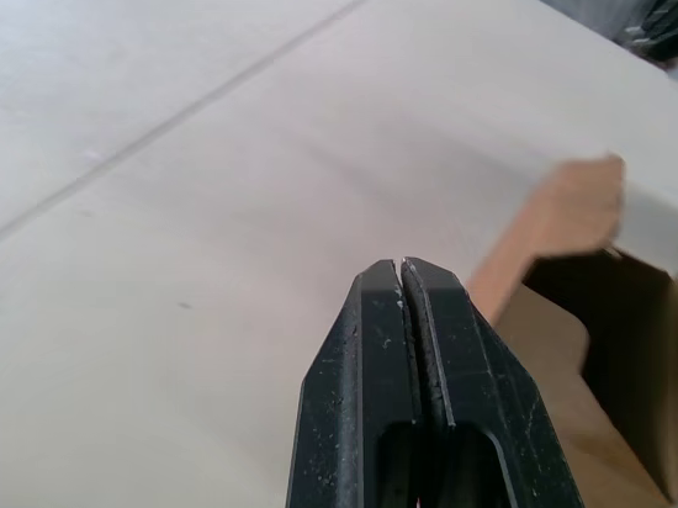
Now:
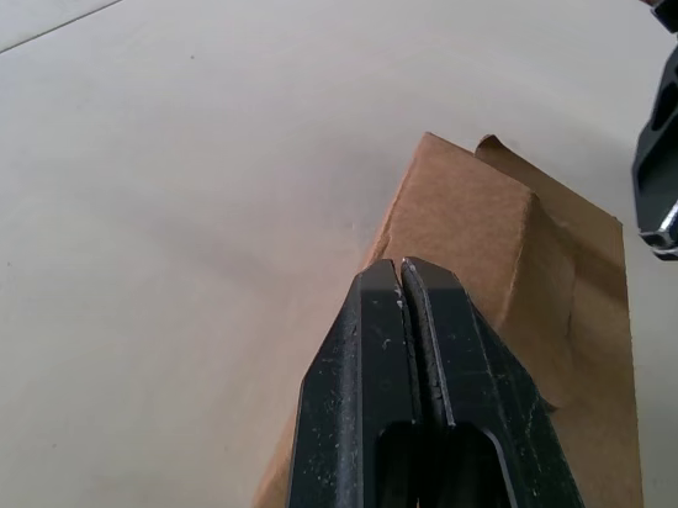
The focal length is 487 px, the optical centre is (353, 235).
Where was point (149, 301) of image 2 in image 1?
[326, 325]
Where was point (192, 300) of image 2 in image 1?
hidden
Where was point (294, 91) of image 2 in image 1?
[394, 150]
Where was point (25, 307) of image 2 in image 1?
[241, 327]
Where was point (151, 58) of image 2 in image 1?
[282, 120]
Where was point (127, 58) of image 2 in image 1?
[265, 120]
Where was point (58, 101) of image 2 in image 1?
[222, 158]
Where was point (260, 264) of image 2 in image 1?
hidden
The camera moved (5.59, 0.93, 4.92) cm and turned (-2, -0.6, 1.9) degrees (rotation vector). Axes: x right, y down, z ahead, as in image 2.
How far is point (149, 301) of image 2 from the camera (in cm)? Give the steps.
Same point in image 1: (326, 325)
Lens distortion: small
Without the rotation = (326, 325) rotated by (2, 0.6, -1.9) degrees = (334, 308)
Shift in x = 334 - 149 = 185 px
Pixels from centre = 334 - 353 = -19 px
Depth = (focal length × move right - pixels from centre × move ahead) / shift = (487 × 5.59 - (-19) × 4.92) / 185 = (2722.33 - (-93.48)) / 185 = 2815.81 / 185 = 15.2 cm
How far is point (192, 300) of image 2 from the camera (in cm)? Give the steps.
Same point in image 1: hidden, so can't triangulate
Estimated depth ≈ 15.5 cm
